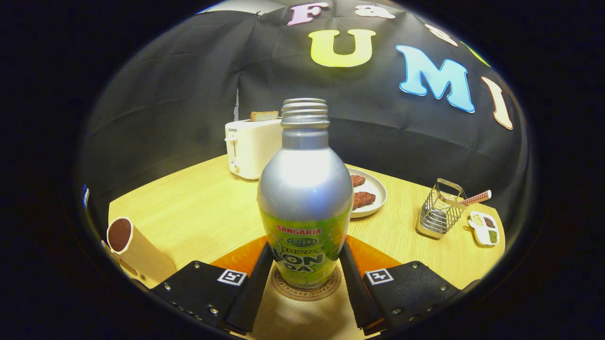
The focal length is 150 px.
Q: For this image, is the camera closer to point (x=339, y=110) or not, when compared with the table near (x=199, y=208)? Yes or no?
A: No.
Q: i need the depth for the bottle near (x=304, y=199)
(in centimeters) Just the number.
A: 7.7
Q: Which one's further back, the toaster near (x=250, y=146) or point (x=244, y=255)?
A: toaster near (x=250, y=146)
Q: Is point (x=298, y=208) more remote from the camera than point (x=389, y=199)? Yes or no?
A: No.
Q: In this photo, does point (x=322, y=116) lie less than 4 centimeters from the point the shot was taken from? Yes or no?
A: No.
